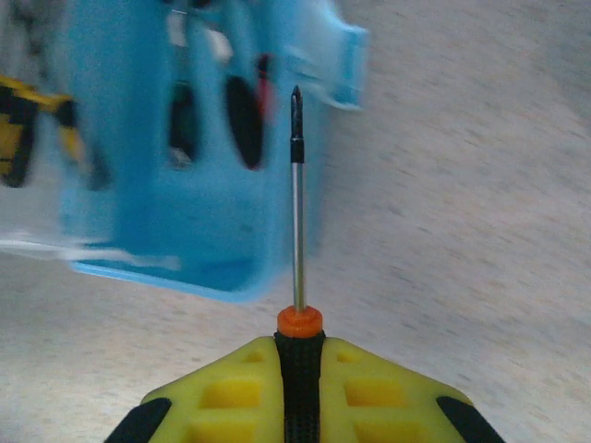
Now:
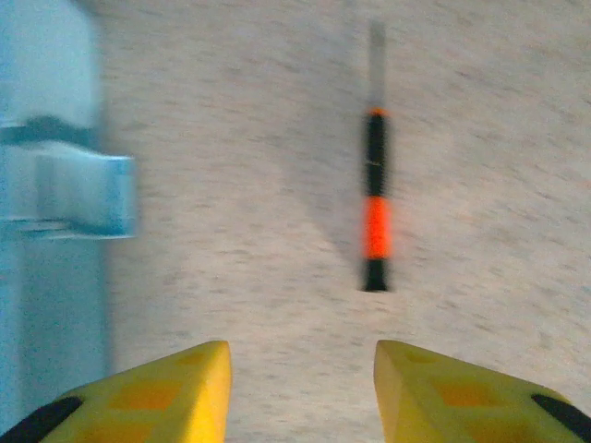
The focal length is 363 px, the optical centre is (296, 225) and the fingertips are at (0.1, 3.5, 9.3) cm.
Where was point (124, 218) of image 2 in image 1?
[352, 86]
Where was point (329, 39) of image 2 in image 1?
out of view
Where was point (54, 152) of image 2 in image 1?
[317, 5]
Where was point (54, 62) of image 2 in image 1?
out of view
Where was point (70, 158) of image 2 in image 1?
[323, 13]
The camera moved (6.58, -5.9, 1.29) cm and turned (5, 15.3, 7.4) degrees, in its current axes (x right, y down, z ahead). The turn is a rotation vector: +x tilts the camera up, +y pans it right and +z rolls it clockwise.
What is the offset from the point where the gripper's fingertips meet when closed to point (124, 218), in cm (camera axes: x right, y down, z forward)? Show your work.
Match in image 1: (352, 86)
Lens distortion: small
Corrected for the turn = (352, 86) rotated by (-5, -15.3, -7.4) degrees = (239, 122)
Disparity in x = 239 - 124 = 115 px
Pixels from centre = 239 - 296 = -57 px
Depth = (focal length · move right - pixels from centre · move ahead) / disparity = (363 · 6.58 - (-57) · 1.29) / 115 = (2388.54 - (-73.53)) / 115 = 2462.07 / 115 = 21.4 cm
Right of the camera ≈ -10.3 cm
Down from the camera ≈ -0.4 cm
From the fingertips = (right, down, depth) - fingertips = (-10.3, -0.4, 21.4) - (0.1, 3.5, 9.3) = (-10.4, -3.9, 12.1) cm
Would the fingertips close on that exact spot? no
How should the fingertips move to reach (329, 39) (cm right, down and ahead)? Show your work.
Match in image 1: out of view, so can't triangulate
Depth by eye ≈ 20.3 cm
Right of the camera = (x - centre x) · depth / focal length = (329 - 296) · 20.3 / 363 = 1.8 cm
Down from the camera = (y - centre y) · depth / focal length = (39 - 225) · 20.3 / 363 = -10.4 cm
From the fingertips = (right, down, depth) - fingertips = (1.8, -10.4, 20.3) - (0.1, 3.5, 9.3) = (1.7, -13.9, 11.0) cm
Would the fingertips close on that exact spot? no
